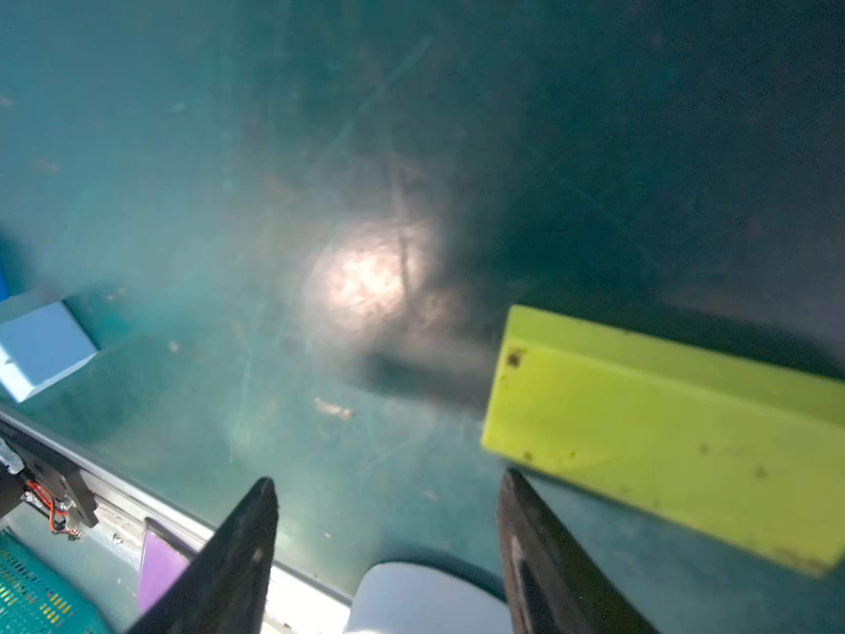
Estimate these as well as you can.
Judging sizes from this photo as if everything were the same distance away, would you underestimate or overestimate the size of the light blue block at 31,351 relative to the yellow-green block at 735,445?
underestimate
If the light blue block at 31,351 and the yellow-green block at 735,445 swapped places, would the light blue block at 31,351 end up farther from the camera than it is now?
no
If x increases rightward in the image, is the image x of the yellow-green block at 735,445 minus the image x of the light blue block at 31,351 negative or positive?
positive
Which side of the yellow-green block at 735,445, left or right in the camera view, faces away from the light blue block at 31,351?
right
